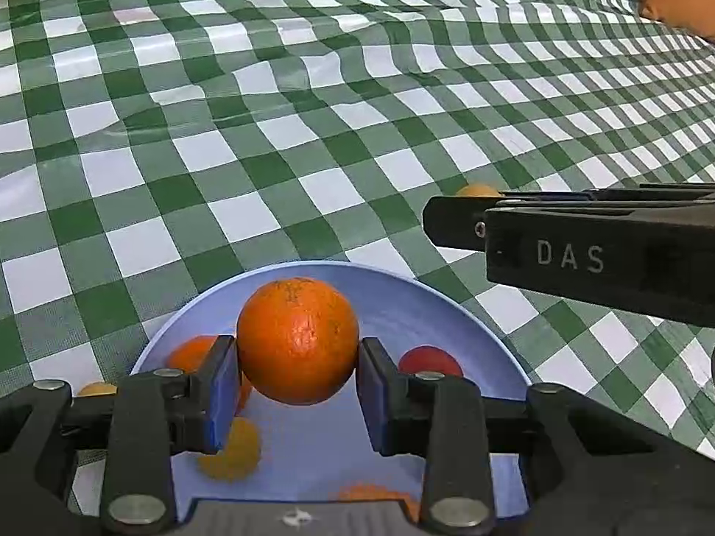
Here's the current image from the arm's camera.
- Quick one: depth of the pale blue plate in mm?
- 232mm
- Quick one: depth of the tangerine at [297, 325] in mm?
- 138mm
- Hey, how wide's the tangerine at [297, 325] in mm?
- 32mm
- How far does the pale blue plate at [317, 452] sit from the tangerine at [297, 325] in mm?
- 123mm
